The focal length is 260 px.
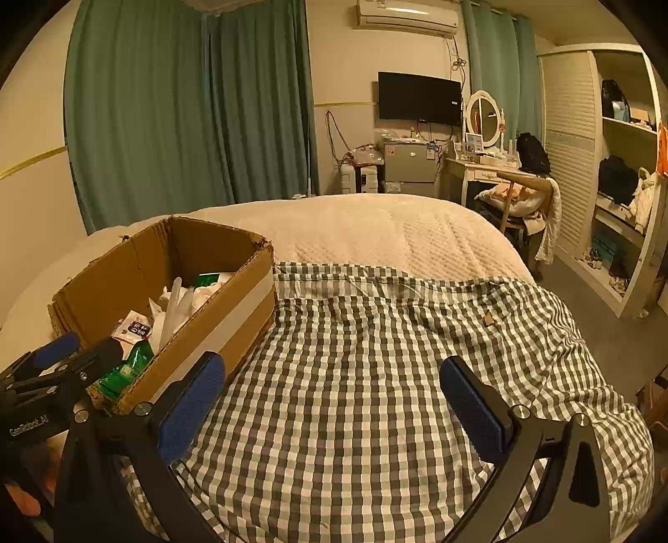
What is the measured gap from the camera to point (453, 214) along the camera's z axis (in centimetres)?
52.7

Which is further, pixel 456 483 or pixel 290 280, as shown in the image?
pixel 290 280

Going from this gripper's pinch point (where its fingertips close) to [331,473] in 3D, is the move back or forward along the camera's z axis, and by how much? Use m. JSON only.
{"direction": "forward", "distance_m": 0.073}

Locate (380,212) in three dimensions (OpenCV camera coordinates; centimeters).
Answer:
(10.8, -15.5, 57.2)

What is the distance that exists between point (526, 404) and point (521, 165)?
7.786 ft

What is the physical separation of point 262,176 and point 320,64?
3.790 ft

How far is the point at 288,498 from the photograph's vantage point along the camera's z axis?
175mm

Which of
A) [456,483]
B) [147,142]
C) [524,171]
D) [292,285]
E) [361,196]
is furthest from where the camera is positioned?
[524,171]

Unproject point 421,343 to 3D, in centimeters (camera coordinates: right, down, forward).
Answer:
(12.5, 9.0, 34.4)

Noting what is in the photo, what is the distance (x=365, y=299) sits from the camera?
0.40m

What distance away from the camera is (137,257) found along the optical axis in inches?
12.88

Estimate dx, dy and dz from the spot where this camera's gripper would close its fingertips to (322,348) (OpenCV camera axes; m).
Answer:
(-0.016, 0.059, 0.219)

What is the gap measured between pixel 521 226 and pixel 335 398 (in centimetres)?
168.3

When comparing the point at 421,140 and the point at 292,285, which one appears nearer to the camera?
the point at 292,285

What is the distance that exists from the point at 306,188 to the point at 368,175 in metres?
0.71

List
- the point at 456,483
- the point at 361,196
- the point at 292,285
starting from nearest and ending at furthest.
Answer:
1. the point at 456,483
2. the point at 292,285
3. the point at 361,196

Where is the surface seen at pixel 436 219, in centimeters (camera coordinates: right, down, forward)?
(22.6, -13.4, 52.4)

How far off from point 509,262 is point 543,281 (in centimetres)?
158.9

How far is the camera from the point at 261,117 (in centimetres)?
186.4

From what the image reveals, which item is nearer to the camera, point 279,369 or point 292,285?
point 279,369

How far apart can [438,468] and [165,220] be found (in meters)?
0.52

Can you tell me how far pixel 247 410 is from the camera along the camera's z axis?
264mm

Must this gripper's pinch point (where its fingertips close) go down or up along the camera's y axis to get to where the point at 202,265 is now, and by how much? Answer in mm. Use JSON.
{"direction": "up", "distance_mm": 60}

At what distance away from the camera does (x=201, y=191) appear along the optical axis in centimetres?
178.7

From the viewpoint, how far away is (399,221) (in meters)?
0.54

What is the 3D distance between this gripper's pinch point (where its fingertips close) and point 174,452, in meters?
0.09

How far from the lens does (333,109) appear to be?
1.81m
